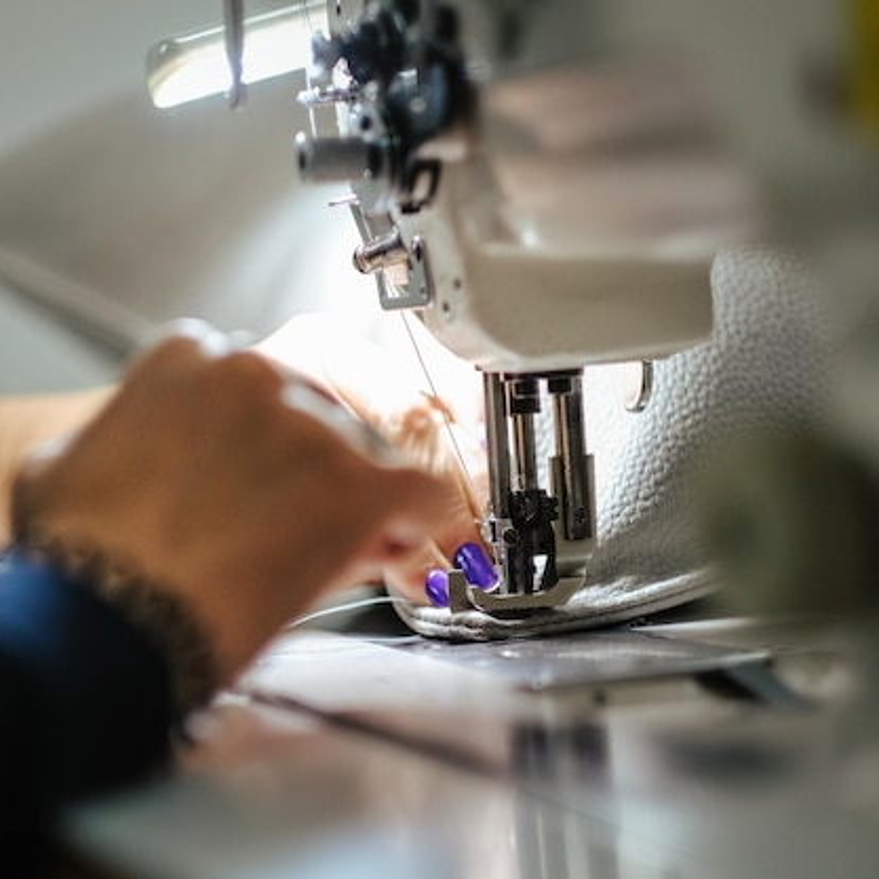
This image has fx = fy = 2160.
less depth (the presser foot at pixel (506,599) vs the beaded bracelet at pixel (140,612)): the beaded bracelet
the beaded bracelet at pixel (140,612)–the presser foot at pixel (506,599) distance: 17.6 centimetres
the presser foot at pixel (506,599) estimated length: 3.5 centimetres
